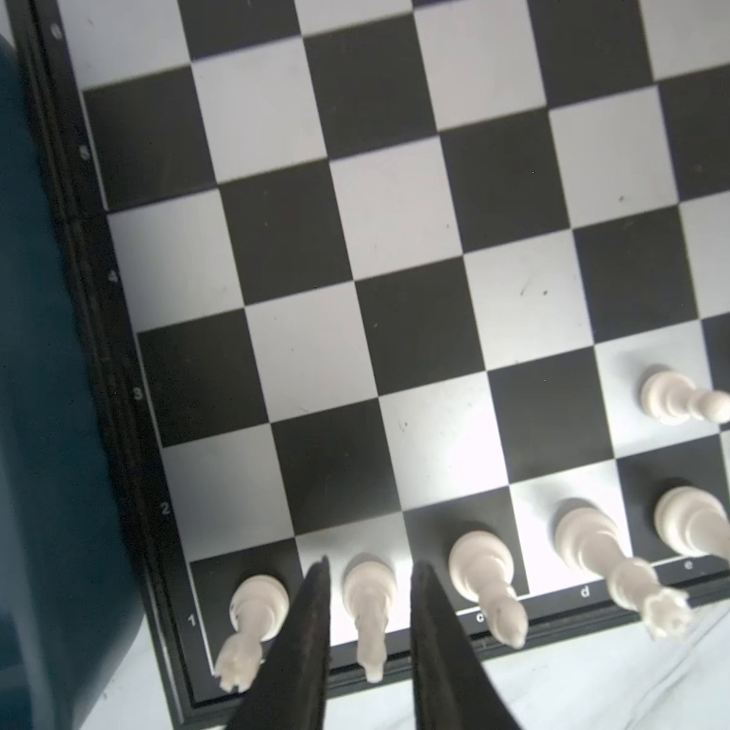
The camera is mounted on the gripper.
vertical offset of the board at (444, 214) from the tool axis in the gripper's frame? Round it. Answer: Up: 7 cm.
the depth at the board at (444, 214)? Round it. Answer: Approximately 13 cm.
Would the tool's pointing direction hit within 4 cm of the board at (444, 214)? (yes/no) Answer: No.
